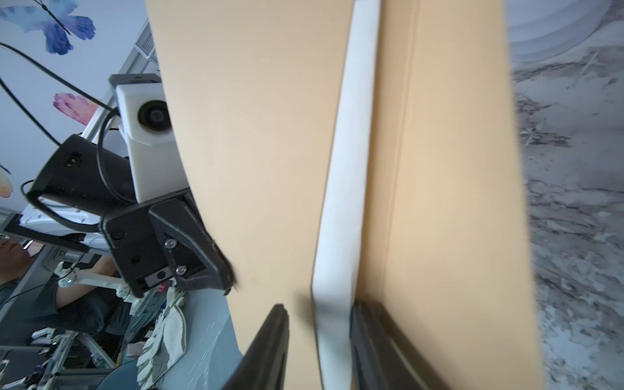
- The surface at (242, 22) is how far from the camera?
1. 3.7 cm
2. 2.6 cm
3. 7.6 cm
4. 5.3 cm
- 3.
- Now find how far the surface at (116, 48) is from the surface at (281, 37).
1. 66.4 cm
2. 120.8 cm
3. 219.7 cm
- 1.
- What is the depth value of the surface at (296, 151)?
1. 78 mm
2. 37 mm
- 1.
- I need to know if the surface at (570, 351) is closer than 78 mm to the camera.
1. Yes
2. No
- 2.
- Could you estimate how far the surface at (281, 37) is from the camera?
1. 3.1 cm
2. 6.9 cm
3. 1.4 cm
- 2.
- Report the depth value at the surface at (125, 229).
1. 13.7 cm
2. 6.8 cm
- 1.
